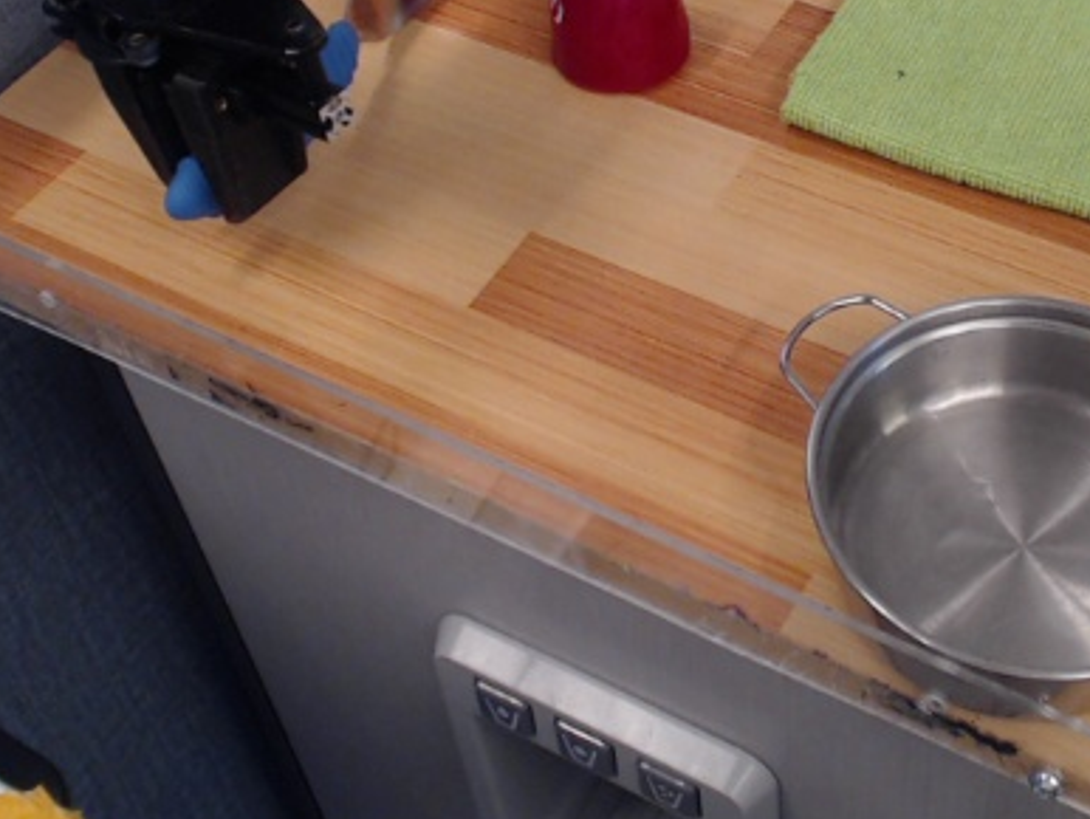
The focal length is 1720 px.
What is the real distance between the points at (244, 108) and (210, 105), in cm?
1.0
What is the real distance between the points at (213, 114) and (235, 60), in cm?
1.4
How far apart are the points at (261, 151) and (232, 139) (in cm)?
2.2
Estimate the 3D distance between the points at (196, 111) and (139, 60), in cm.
2.9
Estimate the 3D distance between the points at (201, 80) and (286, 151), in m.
0.044
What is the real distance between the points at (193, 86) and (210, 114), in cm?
0.8
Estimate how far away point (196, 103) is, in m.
0.415
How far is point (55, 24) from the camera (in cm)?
45.4
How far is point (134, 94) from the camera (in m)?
0.436
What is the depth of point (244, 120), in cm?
42.4
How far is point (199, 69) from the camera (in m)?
0.415
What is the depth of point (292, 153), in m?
0.454
